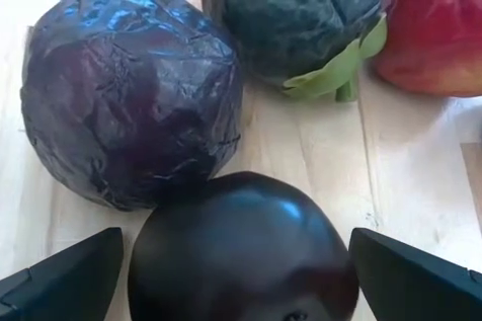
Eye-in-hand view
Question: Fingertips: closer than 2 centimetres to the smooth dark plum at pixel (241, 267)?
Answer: No

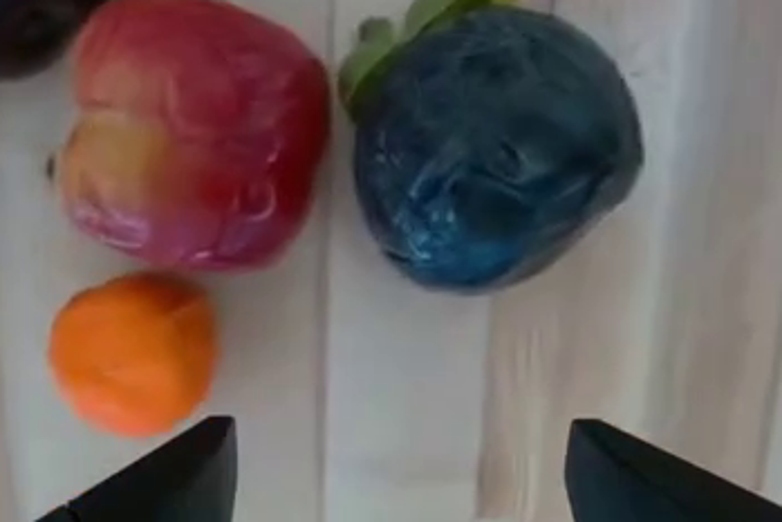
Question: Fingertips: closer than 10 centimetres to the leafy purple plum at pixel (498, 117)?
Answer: Yes

